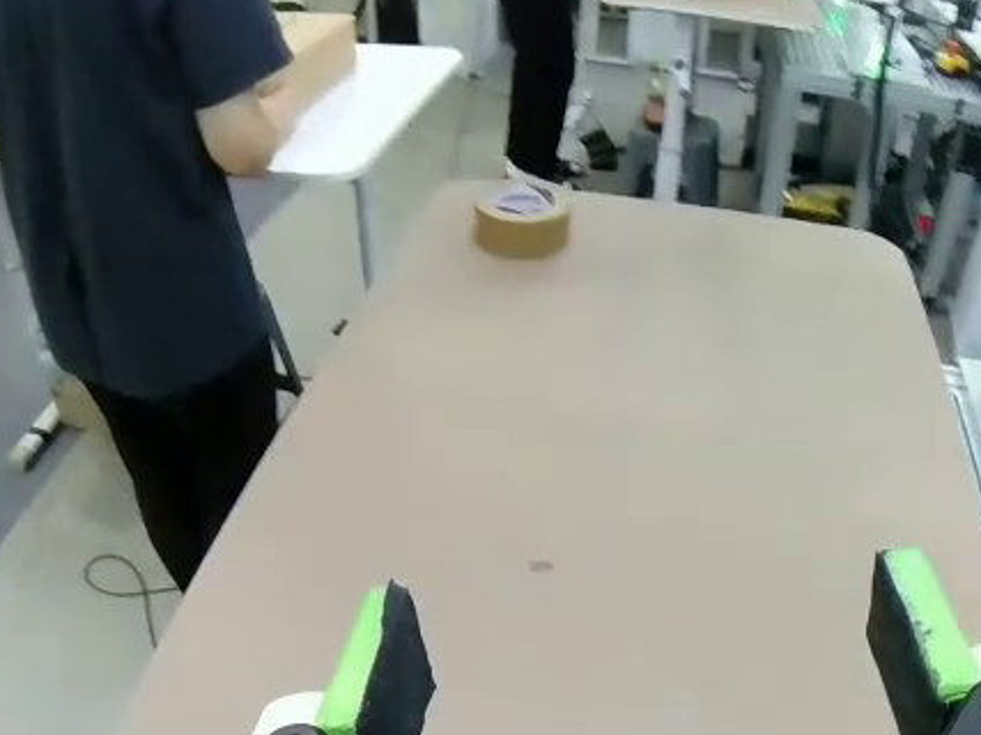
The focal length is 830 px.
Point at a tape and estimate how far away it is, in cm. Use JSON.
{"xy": [527, 223], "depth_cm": 88.0}
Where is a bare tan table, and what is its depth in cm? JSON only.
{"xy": [614, 451], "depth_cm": 67.7}
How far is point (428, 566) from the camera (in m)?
0.57
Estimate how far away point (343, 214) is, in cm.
278.8
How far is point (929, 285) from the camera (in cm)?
242.0
